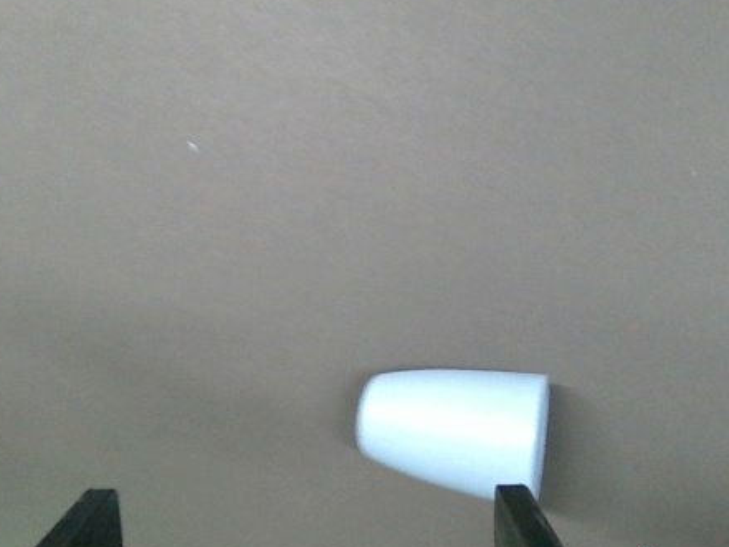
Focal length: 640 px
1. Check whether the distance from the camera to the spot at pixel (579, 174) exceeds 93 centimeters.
no
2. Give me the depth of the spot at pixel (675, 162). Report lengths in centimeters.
approximately 39.2 centimeters
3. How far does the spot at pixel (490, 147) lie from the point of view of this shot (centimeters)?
approximately 41.8 centimeters
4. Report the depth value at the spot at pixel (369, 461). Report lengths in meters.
approximately 0.453 meters
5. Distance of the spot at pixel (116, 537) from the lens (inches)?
approximately 5.7 inches
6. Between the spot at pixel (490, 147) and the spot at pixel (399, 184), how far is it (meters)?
approximately 0.064 meters
